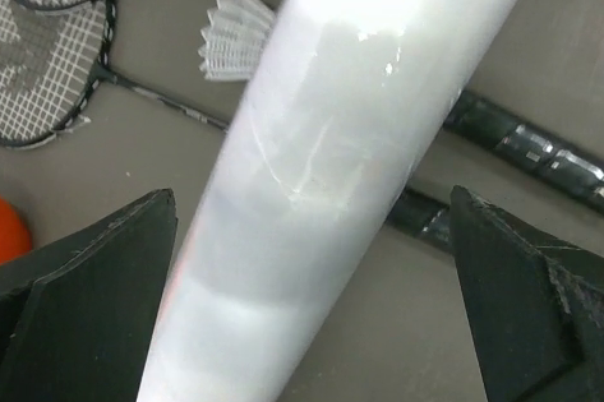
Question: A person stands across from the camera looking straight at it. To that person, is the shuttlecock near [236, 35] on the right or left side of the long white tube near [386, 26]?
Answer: right

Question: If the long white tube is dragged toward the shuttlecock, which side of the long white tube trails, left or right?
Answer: right

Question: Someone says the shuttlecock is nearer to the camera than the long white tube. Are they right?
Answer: no

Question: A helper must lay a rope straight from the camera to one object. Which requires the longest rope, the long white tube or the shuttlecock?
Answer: the shuttlecock

